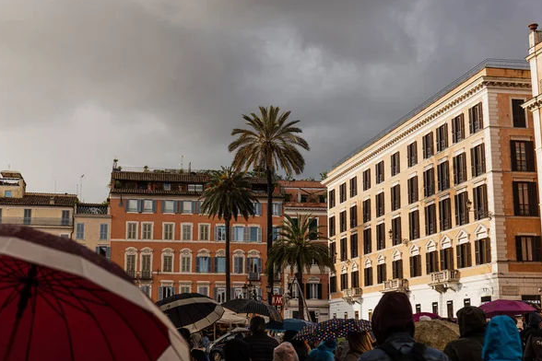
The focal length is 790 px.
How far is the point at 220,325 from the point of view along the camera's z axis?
6781cm

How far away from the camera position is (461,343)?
6914 millimetres

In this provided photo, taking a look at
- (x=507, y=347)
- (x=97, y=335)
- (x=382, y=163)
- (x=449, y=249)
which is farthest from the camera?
(x=382, y=163)

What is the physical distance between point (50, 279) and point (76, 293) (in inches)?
6.0

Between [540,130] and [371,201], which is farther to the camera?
[371,201]

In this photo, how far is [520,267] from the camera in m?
48.4

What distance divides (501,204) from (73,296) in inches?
1883

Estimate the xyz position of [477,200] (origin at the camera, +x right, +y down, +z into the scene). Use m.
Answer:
(13.45, 1.29, 51.12)

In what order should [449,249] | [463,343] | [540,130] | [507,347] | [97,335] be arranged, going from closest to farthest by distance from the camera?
[97,335]
[507,347]
[463,343]
[540,130]
[449,249]

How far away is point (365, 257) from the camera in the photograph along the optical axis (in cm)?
6962

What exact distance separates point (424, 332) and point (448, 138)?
42.5 meters

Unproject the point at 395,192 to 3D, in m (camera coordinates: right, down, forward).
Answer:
(10.13, 0.93, 63.81)

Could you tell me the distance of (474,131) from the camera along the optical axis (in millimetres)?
52094

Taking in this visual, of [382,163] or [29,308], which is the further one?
[382,163]

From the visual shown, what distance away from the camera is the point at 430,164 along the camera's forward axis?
57531mm

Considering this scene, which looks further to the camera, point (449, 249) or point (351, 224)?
point (351, 224)

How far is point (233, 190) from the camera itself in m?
71.1

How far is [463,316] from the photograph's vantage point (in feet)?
23.2

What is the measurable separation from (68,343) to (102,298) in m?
0.40

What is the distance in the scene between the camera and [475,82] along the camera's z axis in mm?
51219

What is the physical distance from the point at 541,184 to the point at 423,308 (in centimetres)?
1570

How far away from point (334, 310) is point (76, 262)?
2967 inches

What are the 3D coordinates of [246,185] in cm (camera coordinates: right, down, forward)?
(-225, 47, 7244)
